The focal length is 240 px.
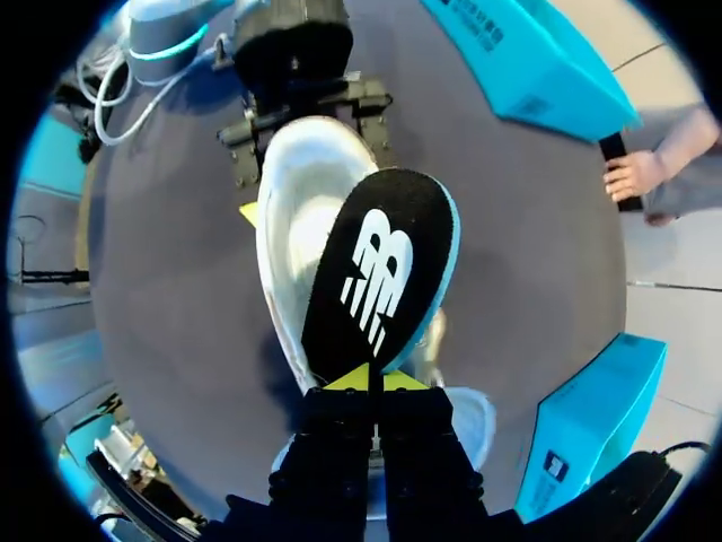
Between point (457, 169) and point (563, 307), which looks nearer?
point (457, 169)

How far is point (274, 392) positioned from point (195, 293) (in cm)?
13.0

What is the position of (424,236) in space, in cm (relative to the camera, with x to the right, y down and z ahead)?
(1.8, -1.5, 8.8)

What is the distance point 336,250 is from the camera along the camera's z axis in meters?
0.118

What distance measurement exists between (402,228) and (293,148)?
6.4 cm

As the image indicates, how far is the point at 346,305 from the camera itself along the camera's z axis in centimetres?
11.2

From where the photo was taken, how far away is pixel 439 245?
8.4cm

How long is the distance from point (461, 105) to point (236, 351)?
37.7cm

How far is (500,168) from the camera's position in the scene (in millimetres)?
233

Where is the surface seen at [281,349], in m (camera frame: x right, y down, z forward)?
(-0.090, 0.068, 0.206)

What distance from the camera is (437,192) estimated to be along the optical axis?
0.086 meters

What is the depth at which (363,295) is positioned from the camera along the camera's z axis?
106mm

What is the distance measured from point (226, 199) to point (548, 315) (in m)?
0.401

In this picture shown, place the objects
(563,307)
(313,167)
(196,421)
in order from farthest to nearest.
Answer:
1. (563,307)
2. (196,421)
3. (313,167)

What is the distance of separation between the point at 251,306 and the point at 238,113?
0.217 m

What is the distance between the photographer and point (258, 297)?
0.201 meters

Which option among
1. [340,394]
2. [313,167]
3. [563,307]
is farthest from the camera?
[563,307]

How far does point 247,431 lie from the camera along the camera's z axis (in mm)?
200

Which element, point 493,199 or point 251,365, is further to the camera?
point 493,199

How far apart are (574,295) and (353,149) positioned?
0.351 metres

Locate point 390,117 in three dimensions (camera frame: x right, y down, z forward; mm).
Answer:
(15, -170, 212)

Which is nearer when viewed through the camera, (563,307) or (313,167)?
(313,167)

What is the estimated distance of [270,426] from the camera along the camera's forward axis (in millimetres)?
204
